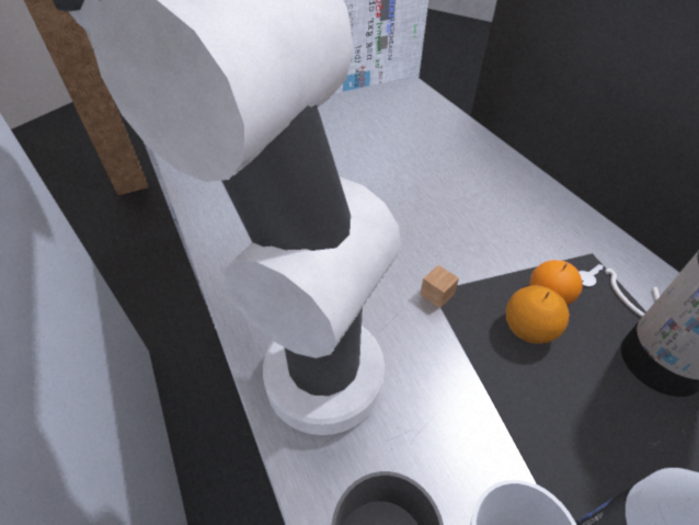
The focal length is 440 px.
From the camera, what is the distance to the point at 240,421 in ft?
3.69

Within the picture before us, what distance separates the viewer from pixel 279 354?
1.562 ft

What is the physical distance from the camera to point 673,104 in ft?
2.45

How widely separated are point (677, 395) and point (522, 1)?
0.85m

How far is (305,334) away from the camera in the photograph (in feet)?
1.07

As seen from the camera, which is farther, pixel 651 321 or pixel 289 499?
pixel 651 321

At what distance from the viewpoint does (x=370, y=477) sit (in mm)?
350

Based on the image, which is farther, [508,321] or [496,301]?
[496,301]

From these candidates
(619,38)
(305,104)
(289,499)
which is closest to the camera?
(305,104)

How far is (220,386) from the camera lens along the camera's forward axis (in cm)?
119.0

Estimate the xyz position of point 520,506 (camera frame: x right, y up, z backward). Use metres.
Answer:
(0.141, -0.201, -0.360)

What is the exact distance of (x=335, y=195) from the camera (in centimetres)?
29.8

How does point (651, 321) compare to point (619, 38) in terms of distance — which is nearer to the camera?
point (651, 321)

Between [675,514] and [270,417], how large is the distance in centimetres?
34.5

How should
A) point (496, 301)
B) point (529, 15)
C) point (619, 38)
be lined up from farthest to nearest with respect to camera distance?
point (529, 15)
point (619, 38)
point (496, 301)

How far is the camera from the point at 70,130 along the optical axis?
6.744 ft

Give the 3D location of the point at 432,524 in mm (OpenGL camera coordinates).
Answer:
(66, -210, -352)

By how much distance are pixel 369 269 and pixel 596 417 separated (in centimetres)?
32.7

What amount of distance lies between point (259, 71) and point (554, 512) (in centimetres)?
36.8

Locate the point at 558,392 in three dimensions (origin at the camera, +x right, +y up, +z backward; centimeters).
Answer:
(23.1, -14.5, -48.6)

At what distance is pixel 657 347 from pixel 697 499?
24.7cm

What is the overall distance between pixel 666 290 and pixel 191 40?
0.49m

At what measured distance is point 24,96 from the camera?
2.06 m
